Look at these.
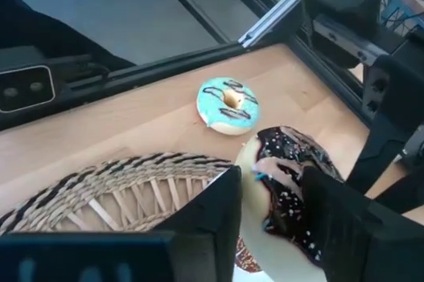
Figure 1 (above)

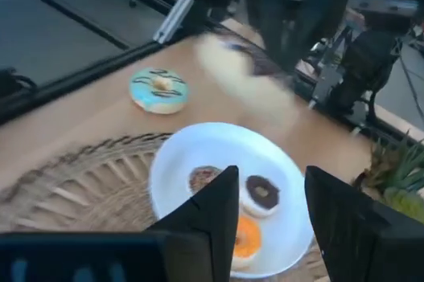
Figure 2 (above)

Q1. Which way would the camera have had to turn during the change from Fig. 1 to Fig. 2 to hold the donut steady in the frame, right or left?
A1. Left

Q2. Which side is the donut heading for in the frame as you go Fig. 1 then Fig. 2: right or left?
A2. Left

